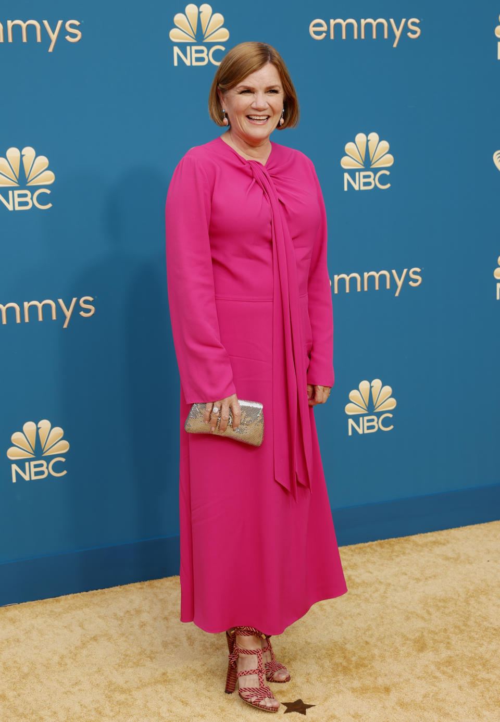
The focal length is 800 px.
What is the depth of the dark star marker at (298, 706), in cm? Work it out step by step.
Opposite edges: (281, 703), (315, 706)
Actual size across the line of sight: about 8.4 cm
Size in pixels = sqrt((315 - 281)^2 + (706 - 703)^2) = 34 px
Depth = focal length * actual size / size in pixels = 800 * 8.4 / 34 = 197.6 cm
